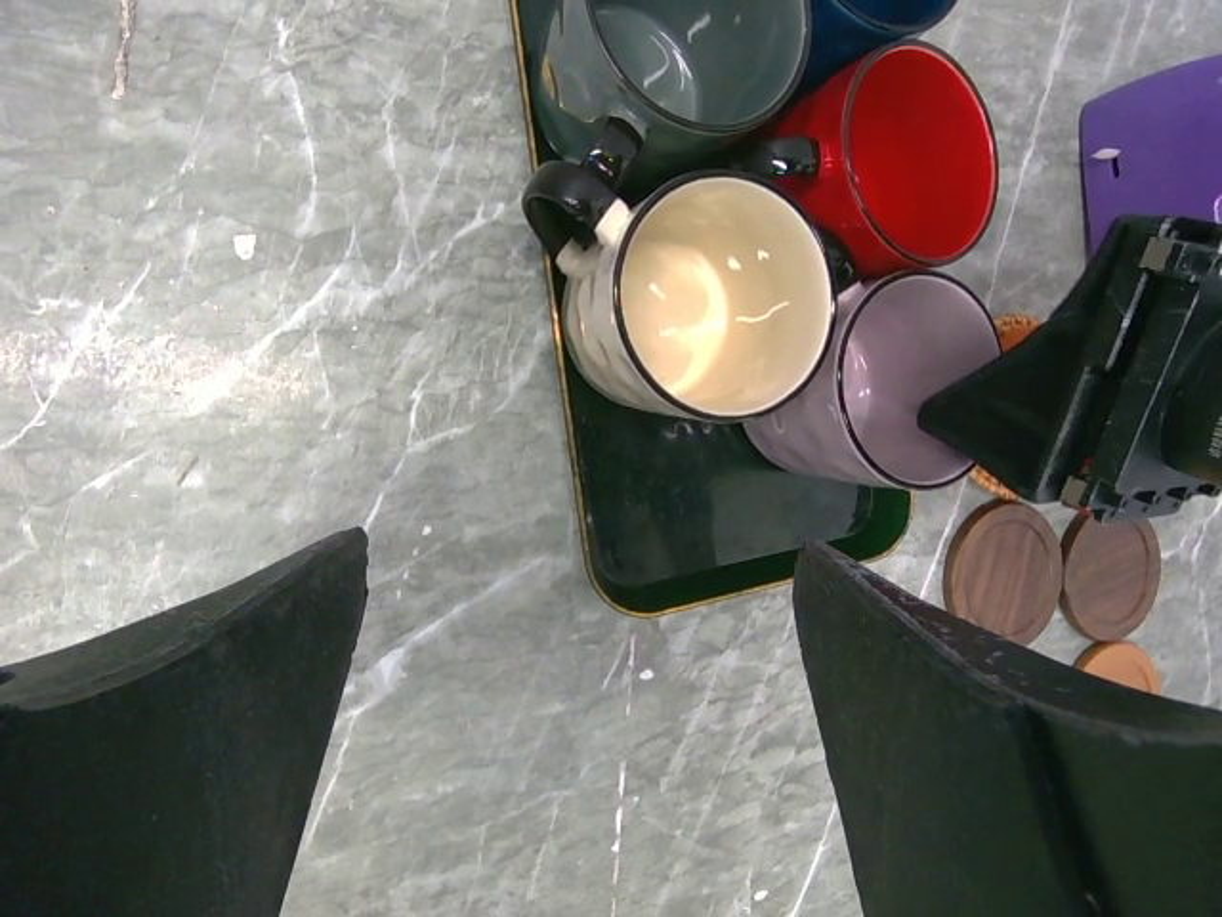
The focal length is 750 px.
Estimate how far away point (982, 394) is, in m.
0.30
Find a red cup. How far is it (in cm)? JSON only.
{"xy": [902, 182], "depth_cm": 34.1}
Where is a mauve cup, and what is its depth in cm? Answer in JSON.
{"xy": [913, 333], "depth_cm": 34.1}
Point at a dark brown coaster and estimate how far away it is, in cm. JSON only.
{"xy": [1003, 562], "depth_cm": 43.5}
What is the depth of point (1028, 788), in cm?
6.4
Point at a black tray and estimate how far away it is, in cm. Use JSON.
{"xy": [690, 520], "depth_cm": 36.4}
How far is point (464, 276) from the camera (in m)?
0.32
